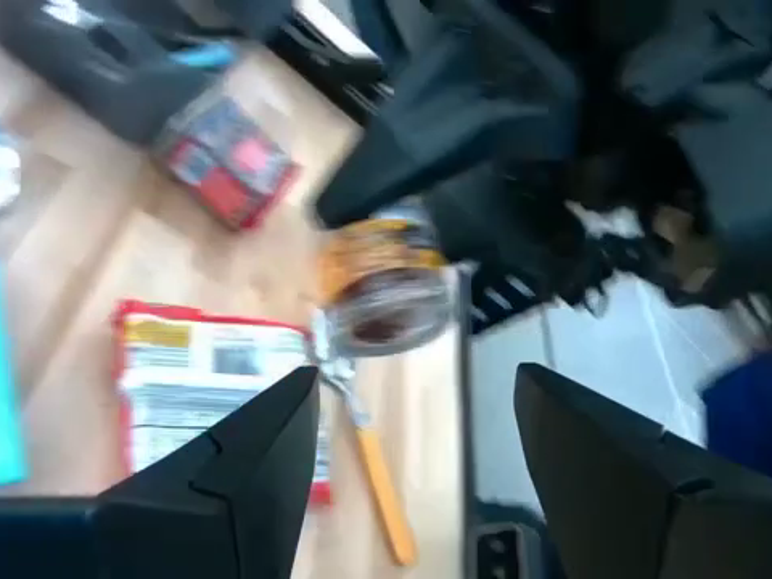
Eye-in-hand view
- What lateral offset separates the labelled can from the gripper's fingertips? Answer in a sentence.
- The left/right displacement of the labelled can relative to the tool tip is 0.7 cm to the left.
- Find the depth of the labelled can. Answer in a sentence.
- The camera sees the labelled can at a depth of 14.8 cm.
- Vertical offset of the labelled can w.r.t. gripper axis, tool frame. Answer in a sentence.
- In the wrist view, the vertical jog that puts the tool tip in line with the labelled can is 0.6 cm up.
